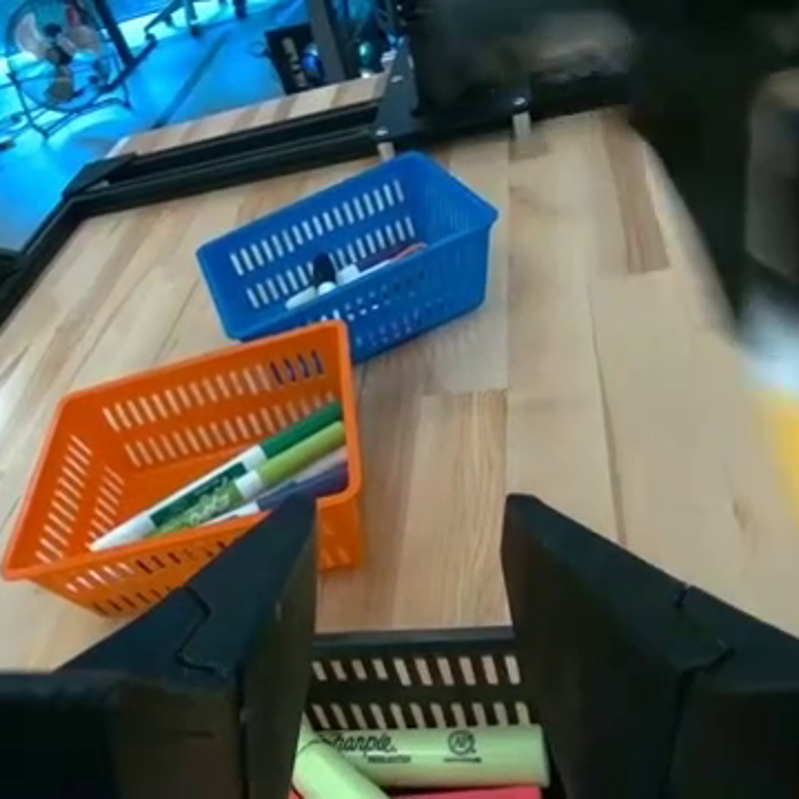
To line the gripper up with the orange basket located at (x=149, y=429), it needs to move five inches to the left.
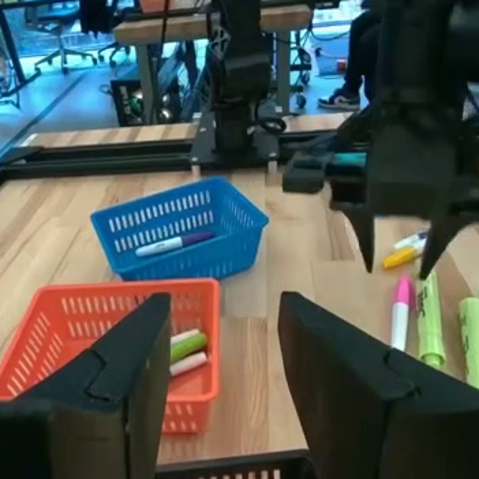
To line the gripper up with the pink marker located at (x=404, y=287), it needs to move seven inches to the right.
